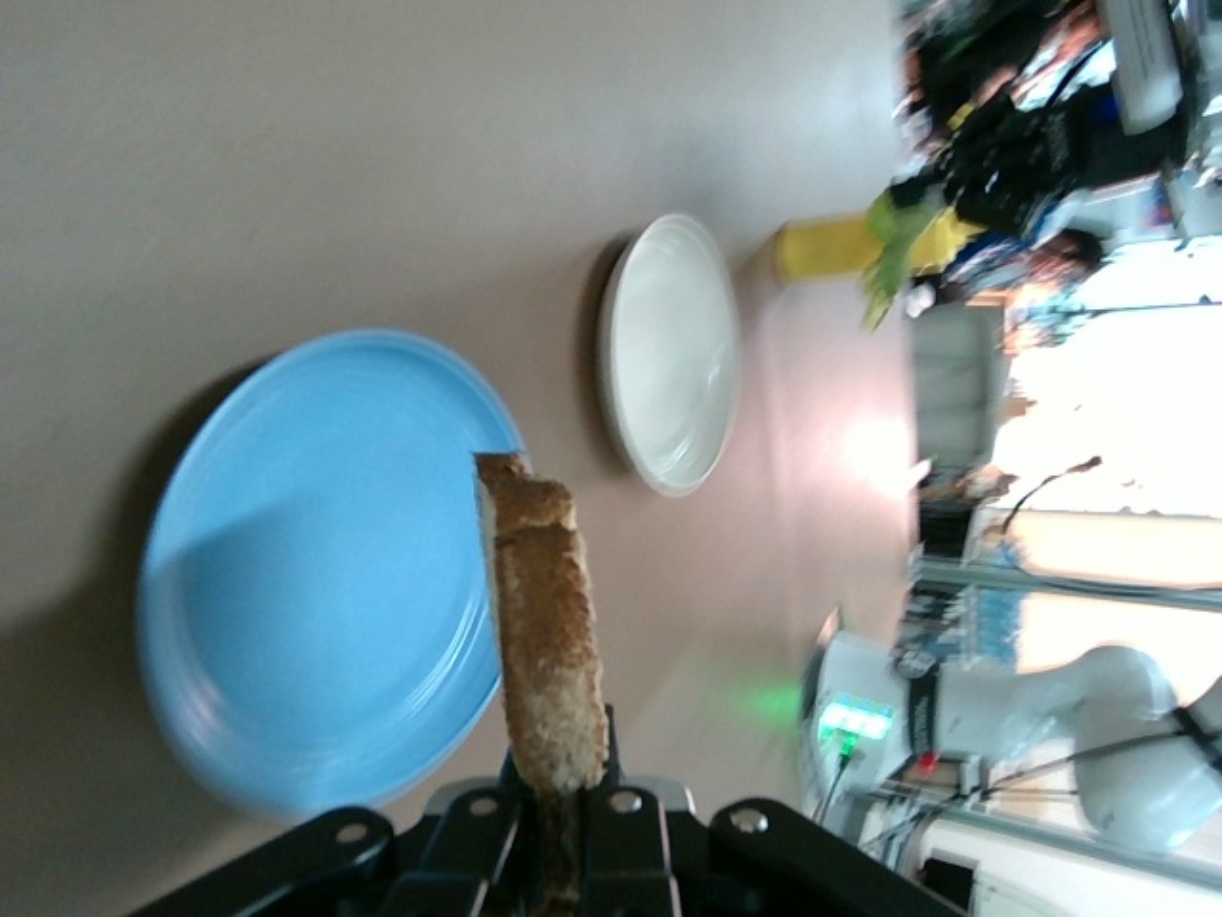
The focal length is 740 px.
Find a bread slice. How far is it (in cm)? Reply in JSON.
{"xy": [545, 612], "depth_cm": 12.8}
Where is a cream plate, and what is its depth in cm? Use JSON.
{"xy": [669, 352], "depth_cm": 58.6}
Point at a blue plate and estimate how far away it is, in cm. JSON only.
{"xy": [308, 575], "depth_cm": 30.3}
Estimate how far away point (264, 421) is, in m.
0.284
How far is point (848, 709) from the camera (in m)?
0.936
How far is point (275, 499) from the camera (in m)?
0.290
